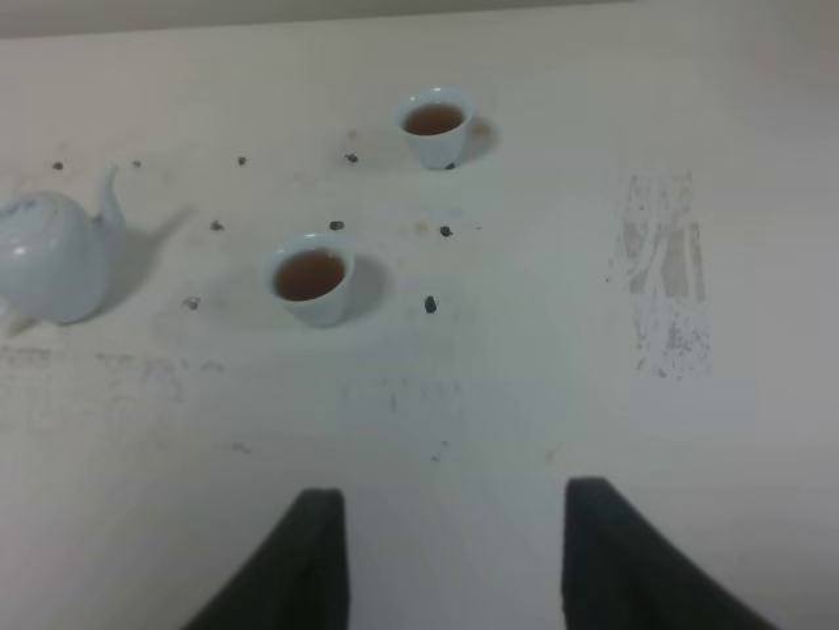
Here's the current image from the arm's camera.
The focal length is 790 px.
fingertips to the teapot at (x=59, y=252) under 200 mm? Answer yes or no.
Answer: no
